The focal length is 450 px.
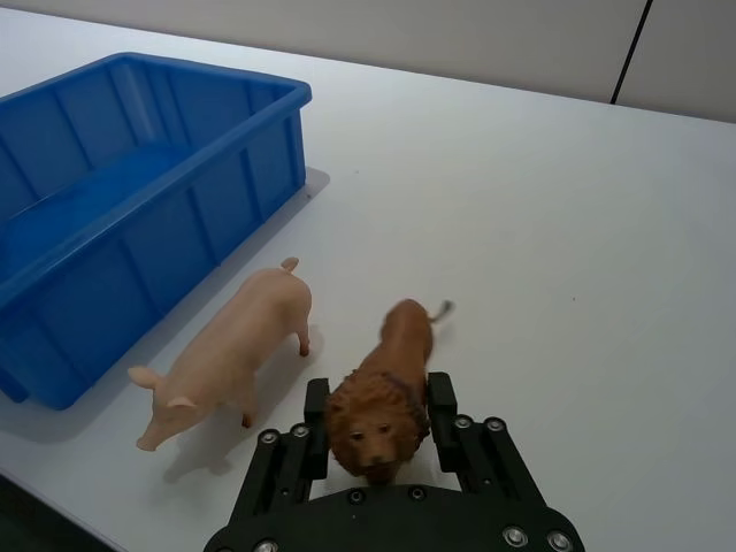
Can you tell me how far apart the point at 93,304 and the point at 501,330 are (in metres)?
0.20

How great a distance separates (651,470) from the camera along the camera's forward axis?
0.602ft

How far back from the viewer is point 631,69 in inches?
16.55

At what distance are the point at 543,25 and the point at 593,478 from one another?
414 millimetres

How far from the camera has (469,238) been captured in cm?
29.3

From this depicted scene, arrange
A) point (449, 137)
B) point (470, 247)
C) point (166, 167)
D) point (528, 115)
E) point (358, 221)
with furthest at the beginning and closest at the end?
point (528, 115)
point (449, 137)
point (166, 167)
point (358, 221)
point (470, 247)

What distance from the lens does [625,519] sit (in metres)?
0.17

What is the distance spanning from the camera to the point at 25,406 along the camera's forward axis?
0.682ft

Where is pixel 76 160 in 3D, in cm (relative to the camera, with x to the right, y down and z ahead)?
(-21.5, -8.7, 33.5)

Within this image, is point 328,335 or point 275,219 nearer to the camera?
point 328,335

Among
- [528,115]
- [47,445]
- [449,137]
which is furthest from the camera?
[528,115]

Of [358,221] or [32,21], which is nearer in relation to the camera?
[358,221]

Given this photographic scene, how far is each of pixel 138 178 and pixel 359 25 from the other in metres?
0.31

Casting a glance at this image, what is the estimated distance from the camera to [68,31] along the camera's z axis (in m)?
0.62

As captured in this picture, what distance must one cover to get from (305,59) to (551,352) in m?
0.46

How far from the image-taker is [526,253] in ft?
0.92

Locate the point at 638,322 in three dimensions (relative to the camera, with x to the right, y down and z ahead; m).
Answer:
(0.146, 0.024, 0.239)

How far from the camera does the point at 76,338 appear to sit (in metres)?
0.20

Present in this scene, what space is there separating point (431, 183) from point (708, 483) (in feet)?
0.78

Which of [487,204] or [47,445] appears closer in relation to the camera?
[47,445]

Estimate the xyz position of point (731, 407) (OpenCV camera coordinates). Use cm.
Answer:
(16.5, 5.9, 20.2)

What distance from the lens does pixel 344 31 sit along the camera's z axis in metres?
0.52

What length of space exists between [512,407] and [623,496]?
53 millimetres
